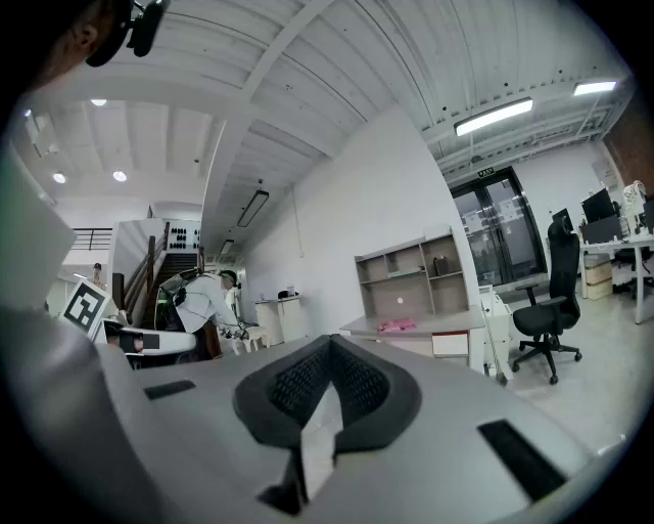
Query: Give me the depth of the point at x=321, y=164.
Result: 2.07 m
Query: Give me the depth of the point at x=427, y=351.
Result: 0.78 m
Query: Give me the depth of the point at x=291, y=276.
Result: 2.53 m
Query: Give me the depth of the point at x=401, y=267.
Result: 1.30 m
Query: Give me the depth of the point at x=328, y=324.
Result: 1.92 m
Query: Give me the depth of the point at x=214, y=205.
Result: 2.21 m
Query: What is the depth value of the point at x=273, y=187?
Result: 2.56 m
